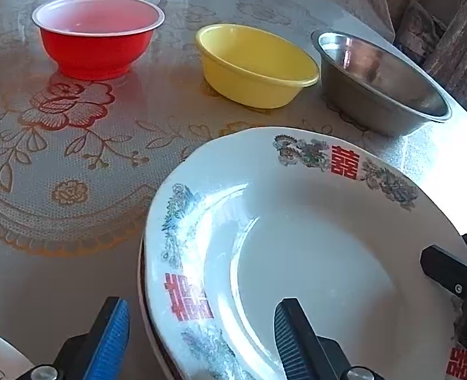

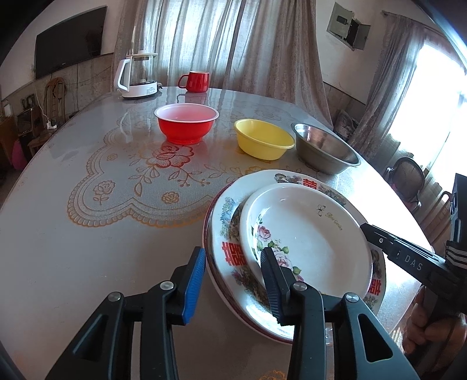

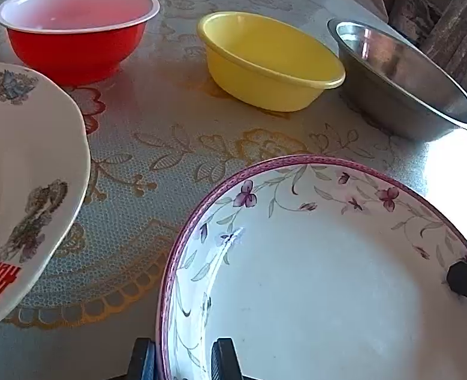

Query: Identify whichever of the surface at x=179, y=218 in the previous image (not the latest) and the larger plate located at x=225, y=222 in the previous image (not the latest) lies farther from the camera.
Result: surface at x=179, y=218 in the previous image (not the latest)
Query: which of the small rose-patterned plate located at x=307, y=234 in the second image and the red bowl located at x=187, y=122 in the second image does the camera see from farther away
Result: red bowl
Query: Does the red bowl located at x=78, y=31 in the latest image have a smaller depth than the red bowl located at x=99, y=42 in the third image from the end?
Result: Yes
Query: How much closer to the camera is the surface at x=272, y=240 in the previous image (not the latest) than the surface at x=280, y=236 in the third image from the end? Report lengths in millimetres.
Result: 33
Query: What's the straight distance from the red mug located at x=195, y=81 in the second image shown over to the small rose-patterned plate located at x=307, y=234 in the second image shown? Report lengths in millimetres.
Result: 673
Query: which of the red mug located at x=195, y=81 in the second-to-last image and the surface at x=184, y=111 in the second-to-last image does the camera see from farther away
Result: red mug located at x=195, y=81 in the second-to-last image
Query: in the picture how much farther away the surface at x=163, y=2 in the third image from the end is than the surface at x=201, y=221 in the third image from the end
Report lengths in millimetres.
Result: 294
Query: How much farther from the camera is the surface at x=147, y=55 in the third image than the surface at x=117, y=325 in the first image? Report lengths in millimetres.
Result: 191
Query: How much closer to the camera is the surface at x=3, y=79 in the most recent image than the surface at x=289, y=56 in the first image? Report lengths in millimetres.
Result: 170
